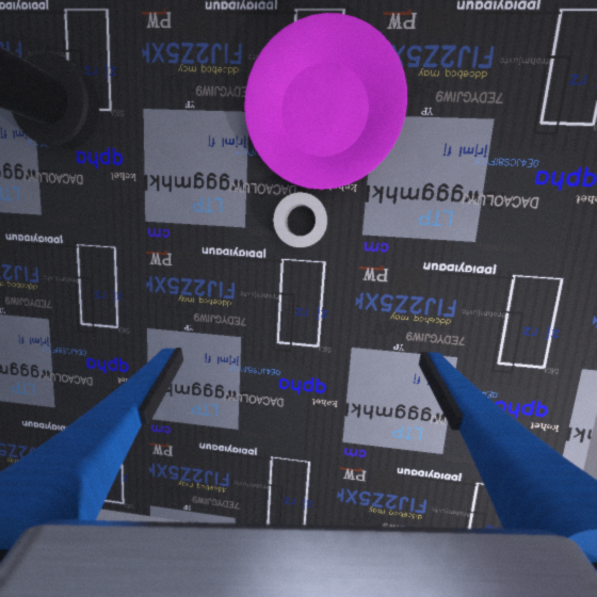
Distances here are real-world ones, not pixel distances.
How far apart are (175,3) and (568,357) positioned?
54.3 centimetres

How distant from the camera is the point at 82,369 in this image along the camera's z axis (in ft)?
1.384

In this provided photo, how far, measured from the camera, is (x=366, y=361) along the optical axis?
38.1 centimetres

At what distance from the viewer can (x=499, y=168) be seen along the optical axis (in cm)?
33.3

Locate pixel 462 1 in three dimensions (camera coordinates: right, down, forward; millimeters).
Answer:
(151, -275, 313)

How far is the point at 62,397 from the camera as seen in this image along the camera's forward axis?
1.417 feet

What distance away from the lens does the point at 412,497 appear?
0.403 m

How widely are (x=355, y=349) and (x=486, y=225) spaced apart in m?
0.186

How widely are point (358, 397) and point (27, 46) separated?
1.726 ft

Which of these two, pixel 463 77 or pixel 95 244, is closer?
pixel 463 77

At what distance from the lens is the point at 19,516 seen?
0.206 feet

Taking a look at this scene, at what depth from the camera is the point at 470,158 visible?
33.5 cm

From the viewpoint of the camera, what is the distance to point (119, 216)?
0.383m

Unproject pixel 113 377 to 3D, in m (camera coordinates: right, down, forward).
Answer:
(-0.229, 0.098, 0.419)

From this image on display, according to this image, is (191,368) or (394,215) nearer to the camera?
(394,215)

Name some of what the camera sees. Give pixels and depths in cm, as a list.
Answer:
- plate (325, 100): 33.6 cm

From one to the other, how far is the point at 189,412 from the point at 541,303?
41.4cm

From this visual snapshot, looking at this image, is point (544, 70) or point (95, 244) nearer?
point (544, 70)
